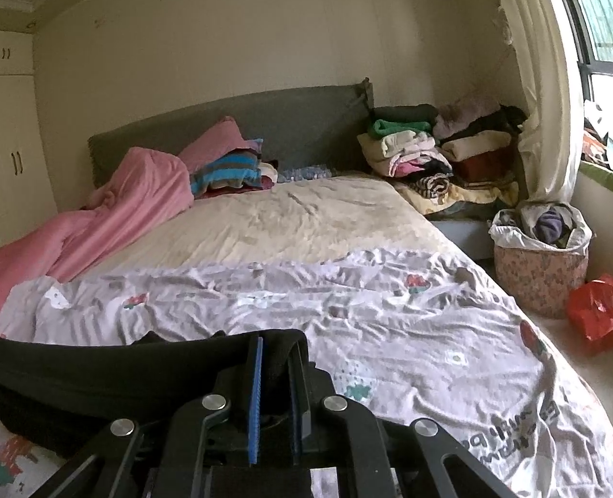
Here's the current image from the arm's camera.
the headboard at pixel [228, 119] distance from lens = 1.78 metres
the spot at pixel [207, 412] compared to the spot at pixel [376, 378], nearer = The spot at pixel [207, 412]
the spot at pixel [262, 109] distance to camera = 1.81 metres
the spot at pixel [204, 250] observed depth = 0.85 metres
the spot at pixel [275, 109] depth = 1.81 metres
distance the headboard at pixel [228, 119] to the spot at pixel [275, 109] = 0.32 metres
farther object (the spot at pixel [362, 351] | the spot at pixel [234, 70]) = The spot at pixel [234, 70]
